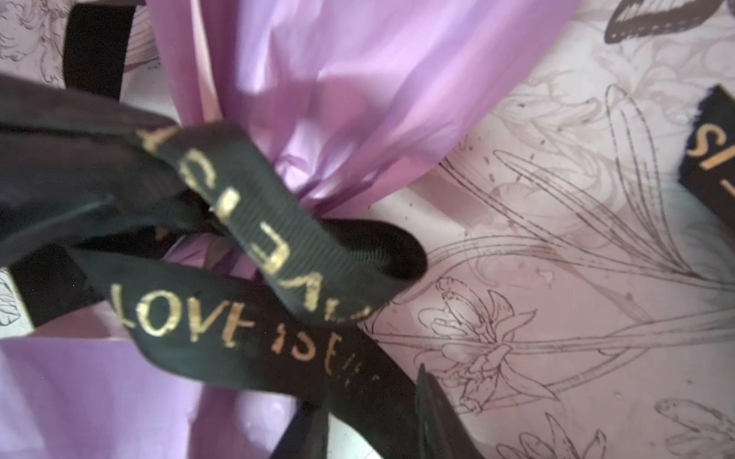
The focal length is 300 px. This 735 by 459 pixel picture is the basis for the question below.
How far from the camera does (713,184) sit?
0.093 metres

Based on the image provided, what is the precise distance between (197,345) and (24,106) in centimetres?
5.1

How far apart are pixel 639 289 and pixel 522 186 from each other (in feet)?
0.157

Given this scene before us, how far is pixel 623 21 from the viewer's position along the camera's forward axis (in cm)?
10.2

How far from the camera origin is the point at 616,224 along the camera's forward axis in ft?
0.333

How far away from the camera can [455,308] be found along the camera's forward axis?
0.117m

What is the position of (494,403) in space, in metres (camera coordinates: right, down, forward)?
(0.046, 0.059, 0.112)

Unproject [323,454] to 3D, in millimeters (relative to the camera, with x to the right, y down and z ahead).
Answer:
(-12, 59, 87)

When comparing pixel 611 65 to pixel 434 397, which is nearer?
pixel 434 397

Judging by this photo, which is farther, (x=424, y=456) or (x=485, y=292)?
(x=485, y=292)

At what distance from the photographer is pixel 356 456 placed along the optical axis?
127 mm

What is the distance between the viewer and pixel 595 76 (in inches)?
4.10

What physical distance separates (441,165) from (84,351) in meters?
0.129

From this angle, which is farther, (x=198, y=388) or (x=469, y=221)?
(x=469, y=221)

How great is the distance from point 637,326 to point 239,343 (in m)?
0.121

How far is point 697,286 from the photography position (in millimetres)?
95

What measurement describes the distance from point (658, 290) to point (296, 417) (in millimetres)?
116

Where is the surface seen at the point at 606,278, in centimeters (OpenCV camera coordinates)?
(8.1, 1.5, 10.2)

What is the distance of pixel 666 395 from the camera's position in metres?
0.097

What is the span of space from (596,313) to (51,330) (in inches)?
6.83

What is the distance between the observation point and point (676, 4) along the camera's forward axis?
3.84 inches
